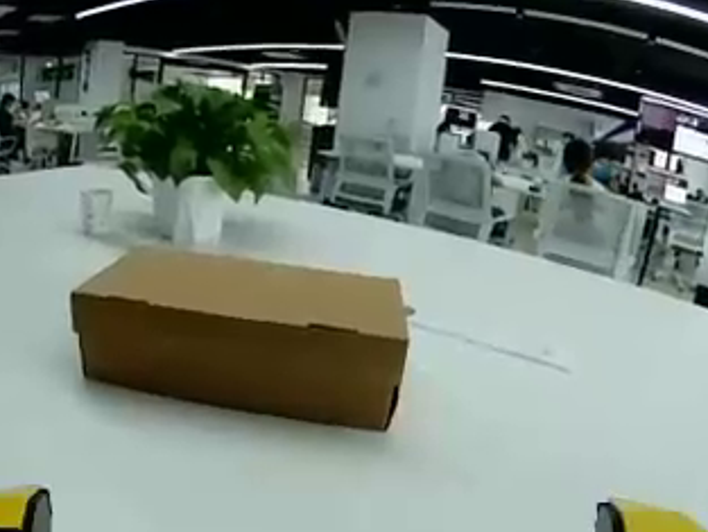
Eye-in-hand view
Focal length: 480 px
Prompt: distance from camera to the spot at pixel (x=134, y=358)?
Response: Approximately 38.7cm.

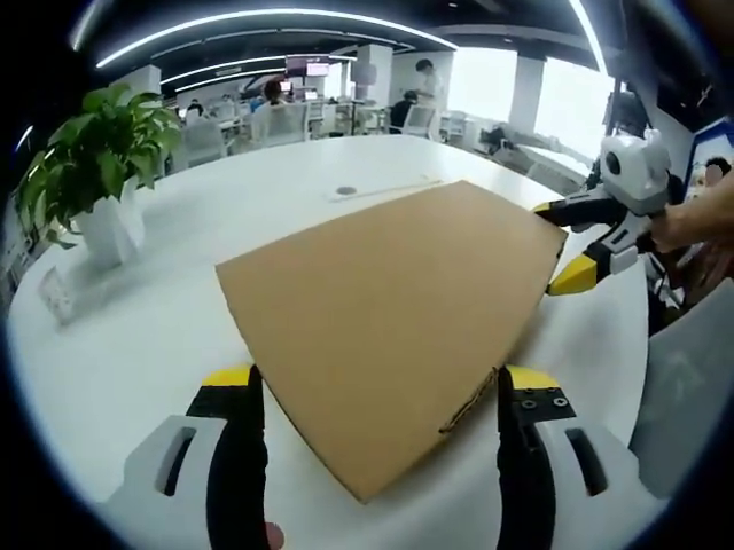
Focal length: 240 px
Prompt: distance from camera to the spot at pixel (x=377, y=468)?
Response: Approximately 6.2cm.

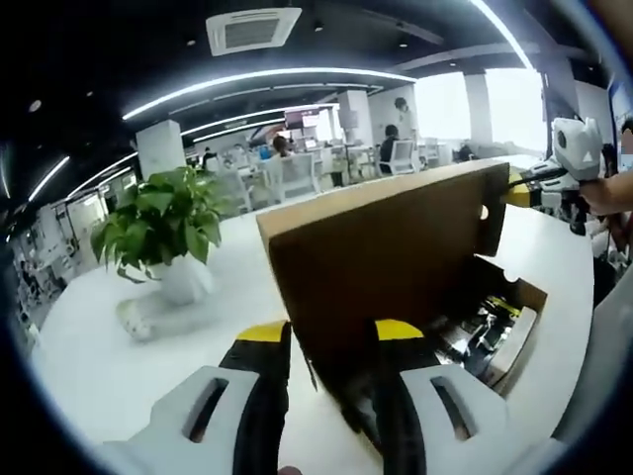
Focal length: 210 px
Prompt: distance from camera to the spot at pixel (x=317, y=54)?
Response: Approximately 335.6cm.

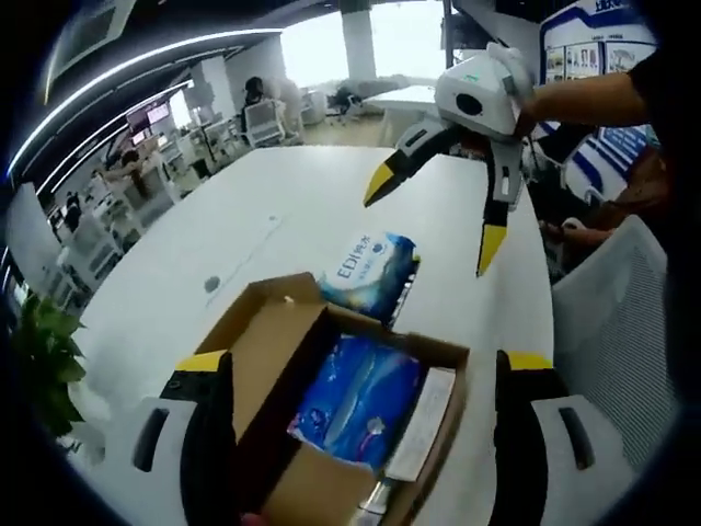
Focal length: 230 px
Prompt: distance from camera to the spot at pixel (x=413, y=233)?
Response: Approximately 43.4cm.

